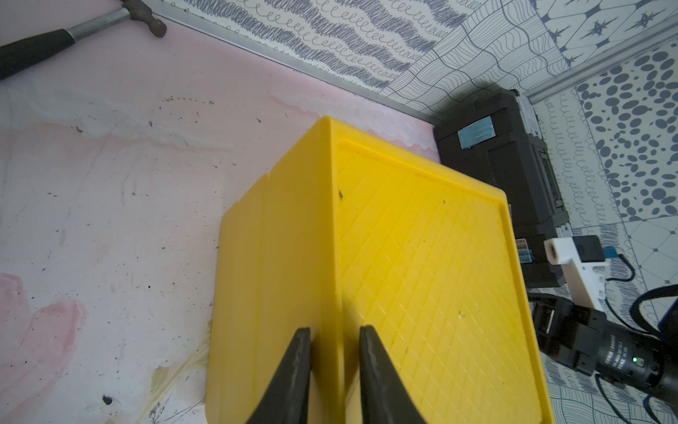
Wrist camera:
The TCP, moving up or down in the tool frame to center on the hammer @ (62,37), needs to go 12 cm up.
For alignment with the hammer @ (62,37), the direction of travel is left.
The depth at the hammer @ (62,37) is 23 cm.
